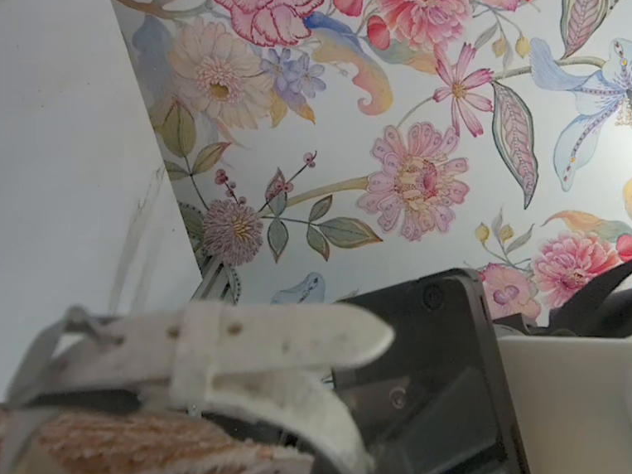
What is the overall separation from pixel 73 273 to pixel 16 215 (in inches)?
2.66

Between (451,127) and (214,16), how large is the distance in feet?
1.024

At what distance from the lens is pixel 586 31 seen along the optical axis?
1.996ft

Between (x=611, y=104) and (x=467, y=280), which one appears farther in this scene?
(x=611, y=104)

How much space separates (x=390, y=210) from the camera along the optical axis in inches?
28.57

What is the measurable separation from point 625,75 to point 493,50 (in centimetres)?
16.6

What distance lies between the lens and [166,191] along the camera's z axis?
652 mm

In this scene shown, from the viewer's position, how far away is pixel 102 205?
531mm

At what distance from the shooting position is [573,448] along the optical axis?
166 millimetres

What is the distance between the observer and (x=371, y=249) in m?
0.750

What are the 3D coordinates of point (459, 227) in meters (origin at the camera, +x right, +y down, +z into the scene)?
(0.192, -0.013, 0.724)

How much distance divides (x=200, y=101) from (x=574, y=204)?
49.2 centimetres

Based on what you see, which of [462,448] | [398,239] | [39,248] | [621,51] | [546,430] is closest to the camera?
[462,448]

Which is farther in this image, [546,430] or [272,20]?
[272,20]

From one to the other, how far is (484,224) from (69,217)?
0.481 meters

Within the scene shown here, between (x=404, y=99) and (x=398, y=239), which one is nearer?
(x=404, y=99)

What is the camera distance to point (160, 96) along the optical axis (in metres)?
0.701

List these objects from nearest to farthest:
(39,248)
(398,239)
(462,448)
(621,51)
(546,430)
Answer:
(462,448) < (546,430) < (39,248) < (621,51) < (398,239)

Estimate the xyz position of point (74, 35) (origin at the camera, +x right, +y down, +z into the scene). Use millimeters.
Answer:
(-217, -175, 521)

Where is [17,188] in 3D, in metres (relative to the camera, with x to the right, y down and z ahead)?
(-0.212, -0.036, 0.432)

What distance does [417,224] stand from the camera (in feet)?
2.394

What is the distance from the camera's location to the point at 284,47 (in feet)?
2.166

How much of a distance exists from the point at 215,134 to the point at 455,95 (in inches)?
11.97
